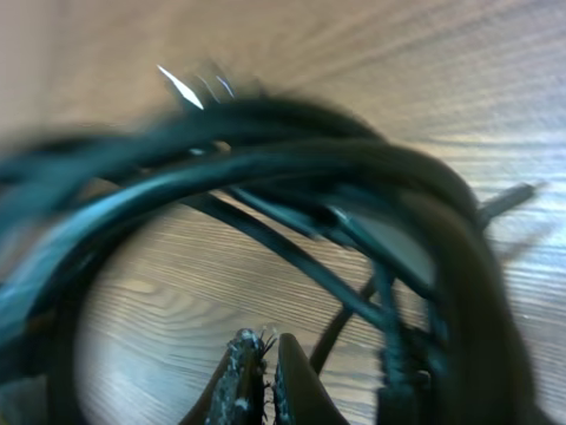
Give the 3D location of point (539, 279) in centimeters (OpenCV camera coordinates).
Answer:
(15.5, 4.0, 23.3)

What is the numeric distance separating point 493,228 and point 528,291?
0.140 ft

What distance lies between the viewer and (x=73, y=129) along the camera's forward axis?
26.42 inches

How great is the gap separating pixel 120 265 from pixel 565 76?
503mm

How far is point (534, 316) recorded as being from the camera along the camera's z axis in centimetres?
23.2

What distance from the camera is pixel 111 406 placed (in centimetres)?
47.8

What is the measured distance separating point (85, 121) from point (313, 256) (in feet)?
1.707

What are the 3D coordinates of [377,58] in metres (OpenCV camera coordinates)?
(0.080, -0.129, 0.322)

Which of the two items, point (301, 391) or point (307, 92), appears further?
point (307, 92)

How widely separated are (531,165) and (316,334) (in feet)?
0.650

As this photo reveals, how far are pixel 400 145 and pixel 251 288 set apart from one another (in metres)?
0.187

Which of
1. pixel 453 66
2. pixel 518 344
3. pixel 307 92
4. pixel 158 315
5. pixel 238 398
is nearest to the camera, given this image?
pixel 238 398

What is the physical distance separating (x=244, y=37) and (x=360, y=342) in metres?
0.342

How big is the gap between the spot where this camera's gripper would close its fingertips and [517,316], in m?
0.206

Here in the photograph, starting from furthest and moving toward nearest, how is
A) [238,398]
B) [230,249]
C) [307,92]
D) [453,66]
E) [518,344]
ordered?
[230,249] > [307,92] > [453,66] > [518,344] > [238,398]

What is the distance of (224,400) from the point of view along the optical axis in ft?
0.200

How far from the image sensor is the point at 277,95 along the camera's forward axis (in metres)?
0.384

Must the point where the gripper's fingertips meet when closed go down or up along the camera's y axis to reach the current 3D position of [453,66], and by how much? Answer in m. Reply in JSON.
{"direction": "up", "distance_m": 0.142}

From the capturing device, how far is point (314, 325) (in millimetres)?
321

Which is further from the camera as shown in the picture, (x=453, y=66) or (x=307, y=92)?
(x=307, y=92)

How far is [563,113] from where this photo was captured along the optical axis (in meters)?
0.238

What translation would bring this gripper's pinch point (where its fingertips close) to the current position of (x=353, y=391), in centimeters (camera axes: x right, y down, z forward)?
(5.6, 10.2, 19.7)

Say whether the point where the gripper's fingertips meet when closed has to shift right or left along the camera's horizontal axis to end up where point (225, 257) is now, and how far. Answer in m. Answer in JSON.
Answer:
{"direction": "left", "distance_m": 0.056}

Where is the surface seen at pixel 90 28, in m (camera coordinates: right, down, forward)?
(-0.358, -0.341, 0.695)

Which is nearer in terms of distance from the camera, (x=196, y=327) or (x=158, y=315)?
(x=196, y=327)

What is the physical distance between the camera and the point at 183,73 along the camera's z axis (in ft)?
1.609

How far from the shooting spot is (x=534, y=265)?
0.235 meters
